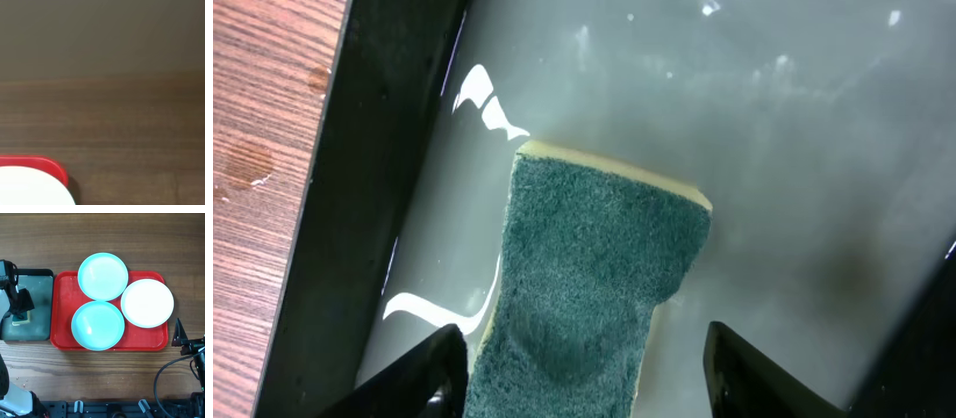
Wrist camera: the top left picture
From the camera's viewpoint, the farther of the point at (78, 17) and the point at (175, 132) is the point at (78, 17).
The distance of the point at (127, 47) from the point at (89, 48) is about 7.0 cm.
Seen from the camera, the point at (168, 67) lies at a depth of 60.4 cm.
Along the camera's viewing axis, the point at (127, 47) is 58.4 cm out.
The camera depth at the point at (110, 5) is 54.4 cm.
